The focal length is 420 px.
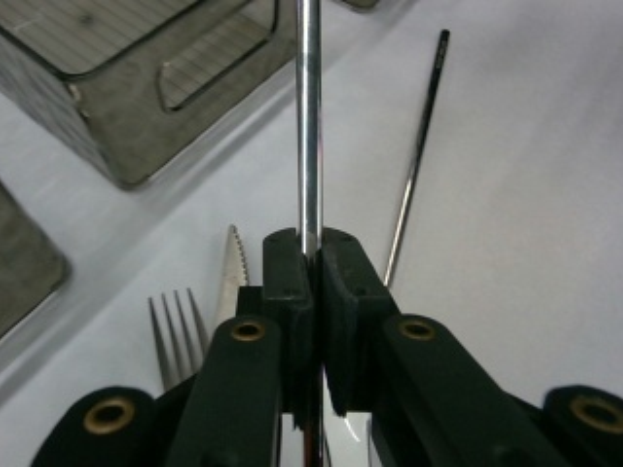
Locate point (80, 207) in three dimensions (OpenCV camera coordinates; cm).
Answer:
(-11.8, -1.4, 20.6)

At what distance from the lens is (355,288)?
0.08m

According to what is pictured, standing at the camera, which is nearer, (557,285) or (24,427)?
(24,427)

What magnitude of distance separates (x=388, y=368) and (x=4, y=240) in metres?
0.14

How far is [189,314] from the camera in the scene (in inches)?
7.38

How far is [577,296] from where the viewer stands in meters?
0.21

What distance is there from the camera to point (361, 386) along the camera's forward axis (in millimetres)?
78

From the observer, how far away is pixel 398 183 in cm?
23.5

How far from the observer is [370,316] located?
0.253 ft

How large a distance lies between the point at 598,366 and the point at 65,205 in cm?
26.4

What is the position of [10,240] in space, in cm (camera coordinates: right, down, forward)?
(-11.1, 0.2, 14.5)

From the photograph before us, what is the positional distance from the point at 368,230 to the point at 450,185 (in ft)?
0.18

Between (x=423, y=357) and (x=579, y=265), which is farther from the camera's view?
(x=579, y=265)

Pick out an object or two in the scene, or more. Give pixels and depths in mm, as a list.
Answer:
- fork [176,331]: 183 mm
- serrated knife [232,273]: 186 mm

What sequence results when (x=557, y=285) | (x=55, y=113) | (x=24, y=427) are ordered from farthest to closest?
(x=557, y=285), (x=55, y=113), (x=24, y=427)

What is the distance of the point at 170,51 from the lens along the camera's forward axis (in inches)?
6.89

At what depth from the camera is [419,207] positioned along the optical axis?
229 mm

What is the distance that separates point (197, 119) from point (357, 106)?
9.7cm
